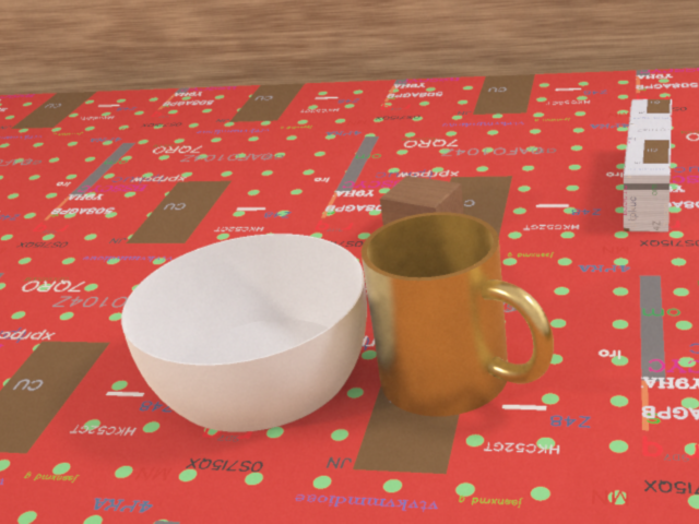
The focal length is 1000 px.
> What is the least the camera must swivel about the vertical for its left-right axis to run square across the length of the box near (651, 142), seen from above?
20°.
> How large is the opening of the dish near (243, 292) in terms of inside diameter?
13.0 cm.
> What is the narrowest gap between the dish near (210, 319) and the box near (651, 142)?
19.5 cm.
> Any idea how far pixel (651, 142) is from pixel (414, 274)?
22.6 cm.
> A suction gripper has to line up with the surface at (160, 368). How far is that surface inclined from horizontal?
88°.
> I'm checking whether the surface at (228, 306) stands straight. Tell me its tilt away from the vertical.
24°.
